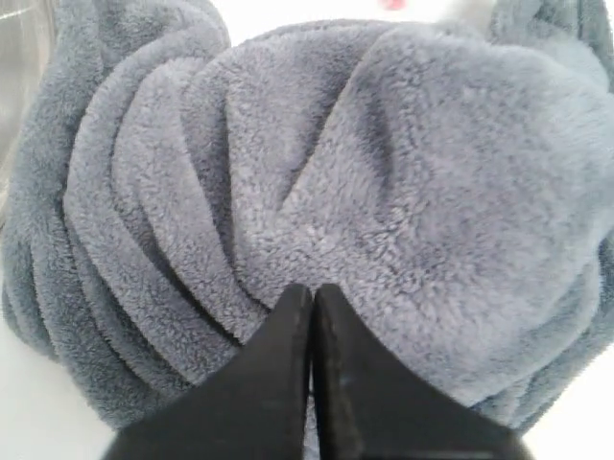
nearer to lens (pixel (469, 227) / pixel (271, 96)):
pixel (469, 227)
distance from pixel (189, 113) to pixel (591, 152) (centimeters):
15
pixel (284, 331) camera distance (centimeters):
9
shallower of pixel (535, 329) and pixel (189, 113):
pixel (535, 329)
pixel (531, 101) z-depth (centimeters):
15
